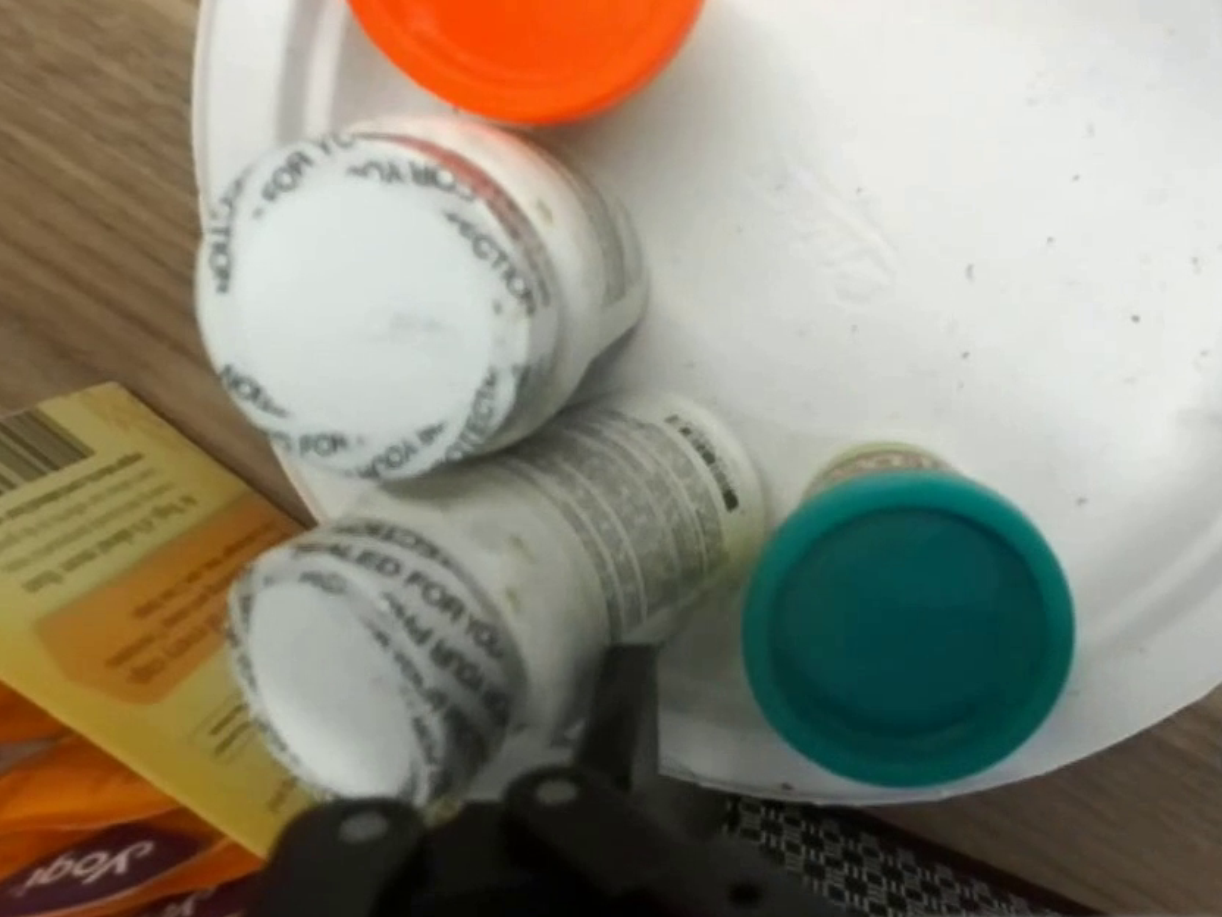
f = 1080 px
Q1. Hey, how wide's the teal-lidded tub? (Unit: inches)
A1. Approximately 2.0 inches.

Q2. Compare the depth of the teal-lidded tub and the bottle. Which is farther?
A2. I'd go with the teal-lidded tub.

